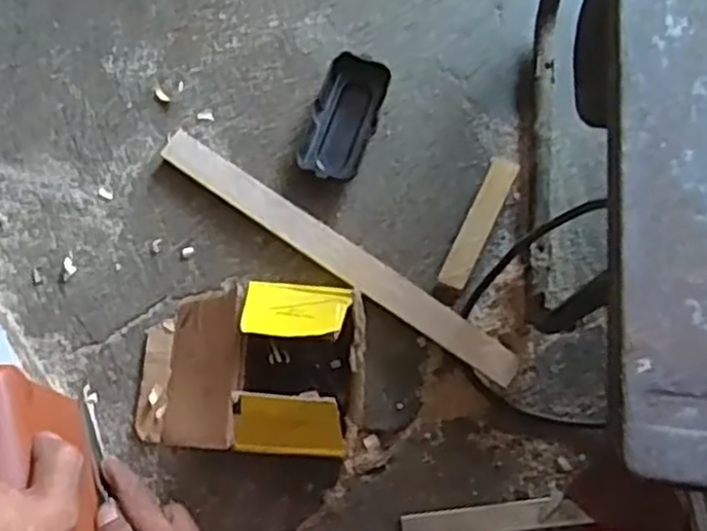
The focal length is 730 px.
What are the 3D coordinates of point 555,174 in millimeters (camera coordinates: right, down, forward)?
(159, -72, 590)

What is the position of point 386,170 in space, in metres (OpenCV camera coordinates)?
(0.027, -0.077, 0.598)

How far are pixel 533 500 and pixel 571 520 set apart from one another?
0.092 ft

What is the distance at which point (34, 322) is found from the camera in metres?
0.566

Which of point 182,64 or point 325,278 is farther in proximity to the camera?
point 182,64

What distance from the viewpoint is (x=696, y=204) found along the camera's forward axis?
339 mm

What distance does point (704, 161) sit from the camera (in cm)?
34.4

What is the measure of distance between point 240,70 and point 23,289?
25.6cm

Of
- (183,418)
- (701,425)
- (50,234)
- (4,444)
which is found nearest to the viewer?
(701,425)

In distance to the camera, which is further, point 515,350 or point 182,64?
point 182,64

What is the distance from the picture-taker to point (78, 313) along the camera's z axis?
569mm

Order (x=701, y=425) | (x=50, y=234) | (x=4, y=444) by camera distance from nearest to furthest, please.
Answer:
(x=701, y=425) → (x=4, y=444) → (x=50, y=234)

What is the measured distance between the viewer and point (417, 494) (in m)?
0.532

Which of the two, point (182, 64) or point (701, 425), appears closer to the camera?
point (701, 425)

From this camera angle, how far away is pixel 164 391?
1.792ft

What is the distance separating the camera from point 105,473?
18.88 inches

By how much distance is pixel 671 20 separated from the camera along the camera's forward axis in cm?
36.6

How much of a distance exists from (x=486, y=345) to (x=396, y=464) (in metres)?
0.110

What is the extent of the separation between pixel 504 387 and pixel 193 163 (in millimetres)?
300

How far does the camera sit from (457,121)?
614 millimetres

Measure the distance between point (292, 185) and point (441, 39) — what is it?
184mm

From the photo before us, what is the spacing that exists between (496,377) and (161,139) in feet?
1.085

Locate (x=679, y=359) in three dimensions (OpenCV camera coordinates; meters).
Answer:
(0.138, 0.040, 0.319)
